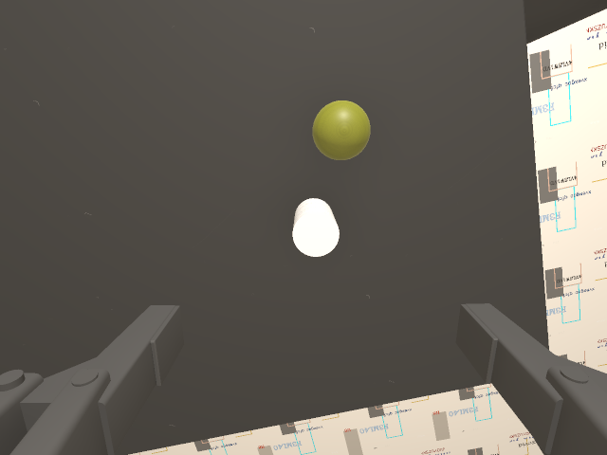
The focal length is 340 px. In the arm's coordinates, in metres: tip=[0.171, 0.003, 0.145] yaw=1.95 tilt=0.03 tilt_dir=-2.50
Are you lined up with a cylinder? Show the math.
Cylinder: pixel (315, 228)
Going straight down, the gripper lands at: (311, 230)
Error right in the picture ≈ 0.002 m
Error up in the picture ≈ 0.001 m
Picture right, in the arm's axes = (cos(yaw), sin(yaw)) = (cos(1.95), sin(1.95)) = (-0.370, 0.929)
Picture up, in the arm's axes = (-sin(yaw), cos(yaw)) = (-0.929, -0.370)
Move = error right * picture right + error up * picture up = 0.002 * (-0.370, 0.929) + 0.001 * (-0.929, -0.370) = (-0.002, 0.001) m
Goal = tip + move = (0.171, 0.003) + (-0.002, 0.001) = (0.169, 0.004) m
Distance to move = sqrt((-0.002)^2 + 0.001^2) = 0.002 m
Lined up (within 0.02 m)? 0.002 < 0.02, so yes
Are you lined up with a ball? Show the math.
Ball: pixel (341, 130)
Going straight down, the gripper lands at: (311, 230)
Error right in the picture ≈ 0.018 m
Error up in the picture ≈ 0.063 m
Picture right, in the arm's axes = (cos(yaw), sin(yaw)) = (cos(1.95), sin(1.95)) = (-0.370, 0.929)
Picture up, in the arm's axes = (-sin(yaw), cos(yaw)) = (-0.929, -0.370)
Move = error right * picture right + error up * picture up = 0.018 * (-0.370, 0.929) + 0.063 * (-0.929, -0.370) = (-0.065, -0.007) m
Goal = tip + move = (0.171, 0.003) + (-0.065, -0.007) = (0.106, -0.004) m
Distance to move = sqrt((-0.065)^2 + (-0.007)^2) = 0.065 m
Lined up (within 0.02 m)? 0.065 >= 0.02, so no
